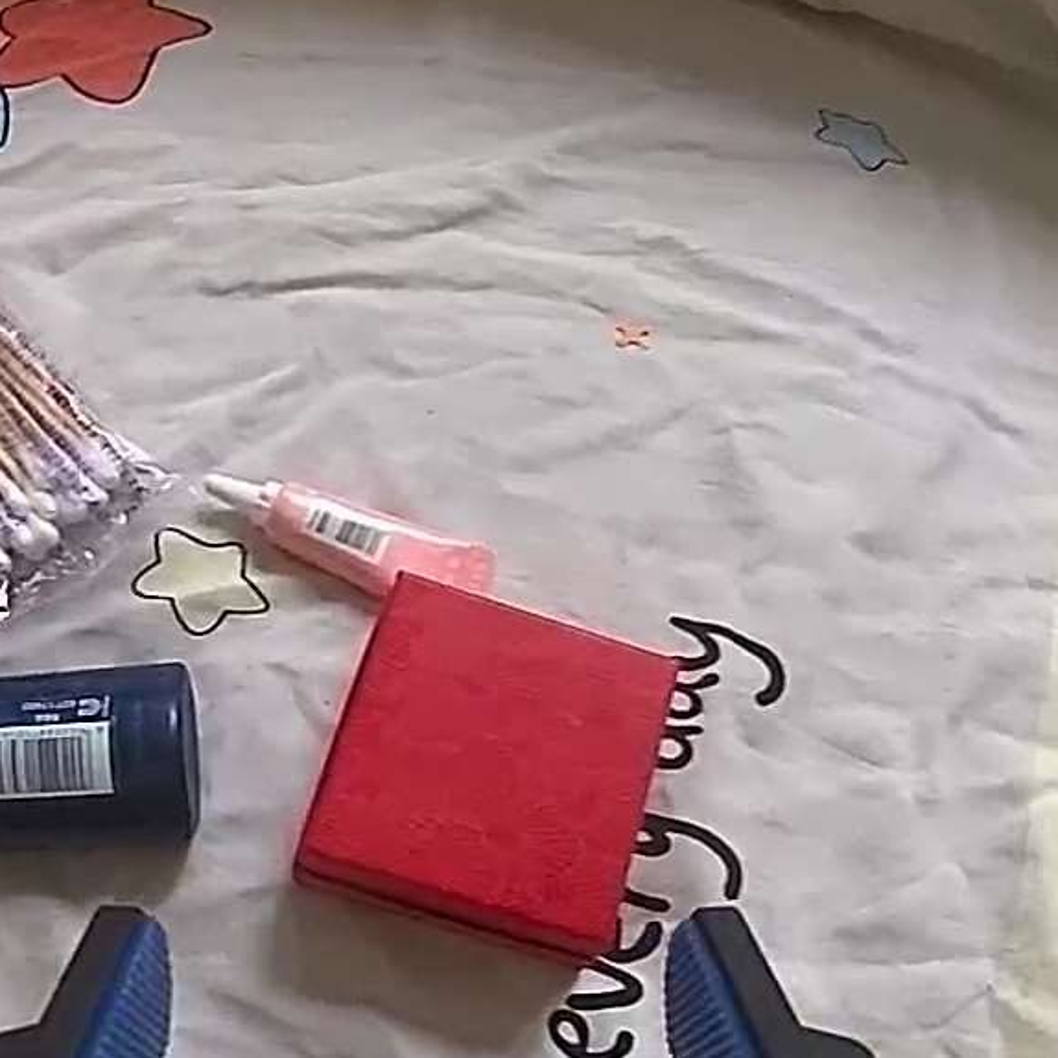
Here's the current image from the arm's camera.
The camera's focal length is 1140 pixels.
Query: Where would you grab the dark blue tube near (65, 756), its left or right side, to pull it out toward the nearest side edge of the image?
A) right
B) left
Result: B
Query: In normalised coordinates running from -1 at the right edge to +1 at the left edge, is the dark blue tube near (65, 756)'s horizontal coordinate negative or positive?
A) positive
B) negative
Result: A
